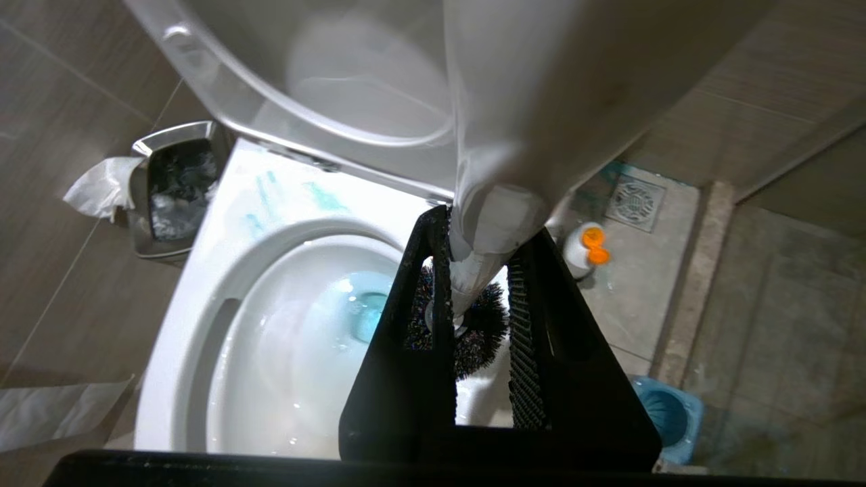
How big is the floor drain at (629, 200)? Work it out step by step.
Actual size ≈ 9.0 cm
Opposite edges: (613, 195), (657, 210)
Size in the image = sqrt((657 - 613)^2 + (210 - 195)^2) = 46 px
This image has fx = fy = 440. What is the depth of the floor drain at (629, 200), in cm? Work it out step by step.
Depth = focal length * actual size / size in the image = 440 * 9.0 / 46 = 86.1 cm
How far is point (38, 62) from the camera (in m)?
0.583
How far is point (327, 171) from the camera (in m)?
0.522
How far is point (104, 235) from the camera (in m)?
0.752
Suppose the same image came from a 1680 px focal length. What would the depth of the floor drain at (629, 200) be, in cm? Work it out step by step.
Depth = focal length * actual size / size in the image = 1680 * 9.0 / 46 = 328.7 cm
